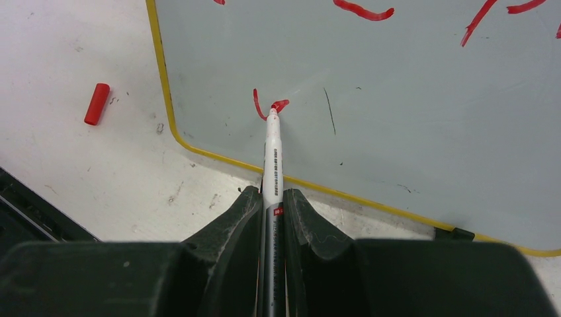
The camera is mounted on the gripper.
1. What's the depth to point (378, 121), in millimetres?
173 mm
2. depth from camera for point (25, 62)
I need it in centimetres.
31 cm
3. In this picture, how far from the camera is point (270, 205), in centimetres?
13 cm
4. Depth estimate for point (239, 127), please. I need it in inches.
8 in
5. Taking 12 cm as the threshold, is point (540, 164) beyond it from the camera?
Yep
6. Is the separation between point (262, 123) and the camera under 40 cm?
Yep
